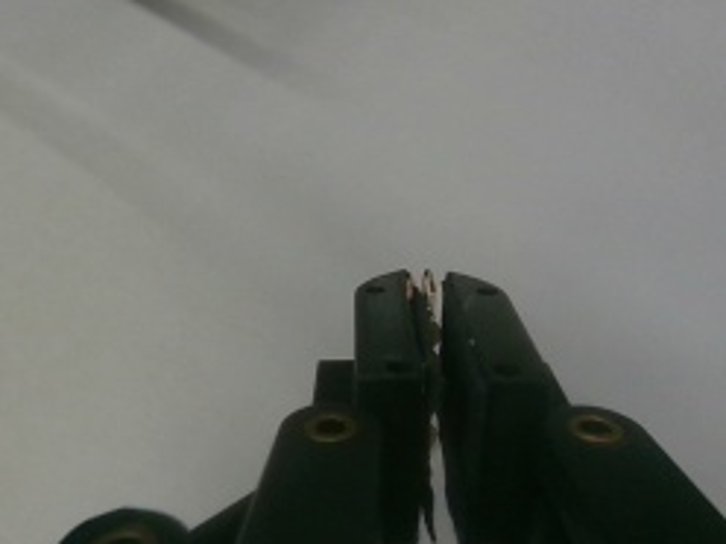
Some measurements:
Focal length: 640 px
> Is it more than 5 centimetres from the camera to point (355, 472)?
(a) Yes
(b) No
(a) Yes
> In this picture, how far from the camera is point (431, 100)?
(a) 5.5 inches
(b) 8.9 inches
(b) 8.9 inches
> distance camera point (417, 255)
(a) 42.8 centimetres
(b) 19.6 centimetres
(b) 19.6 centimetres
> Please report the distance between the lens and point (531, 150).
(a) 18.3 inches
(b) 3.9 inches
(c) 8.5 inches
(c) 8.5 inches
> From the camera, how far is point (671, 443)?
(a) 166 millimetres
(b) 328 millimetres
(a) 166 millimetres
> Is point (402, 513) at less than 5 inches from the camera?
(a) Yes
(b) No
(a) Yes
